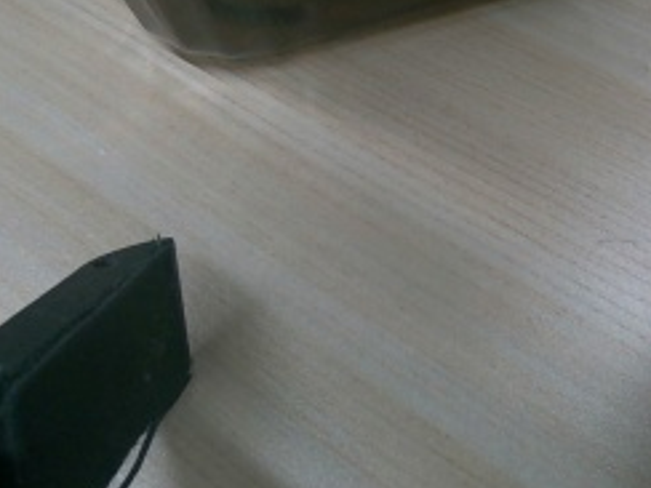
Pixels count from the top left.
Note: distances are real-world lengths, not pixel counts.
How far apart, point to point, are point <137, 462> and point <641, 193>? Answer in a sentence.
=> The actual distance between point <137, 462> and point <641, 193> is close to 99 mm.
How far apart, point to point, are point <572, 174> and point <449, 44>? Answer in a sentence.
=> The actual distance between point <572, 174> and point <449, 44> is close to 41 mm.
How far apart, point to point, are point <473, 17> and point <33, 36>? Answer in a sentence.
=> The actual distance between point <473, 17> and point <33, 36> is close to 100 mm.
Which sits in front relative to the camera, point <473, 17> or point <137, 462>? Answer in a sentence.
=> Depth-wise, of point <473, 17> and point <137, 462>, the nearer is point <137, 462>.
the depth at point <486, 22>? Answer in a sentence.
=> Relative to the camera, point <486, 22> sits at a depth of 126 mm.
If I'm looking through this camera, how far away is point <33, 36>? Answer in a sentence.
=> Relative to the camera, point <33, 36> sits at a depth of 141 mm.
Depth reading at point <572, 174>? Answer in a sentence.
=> The distance from the camera to point <572, 174> is 107 mm.
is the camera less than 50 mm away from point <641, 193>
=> Nope.
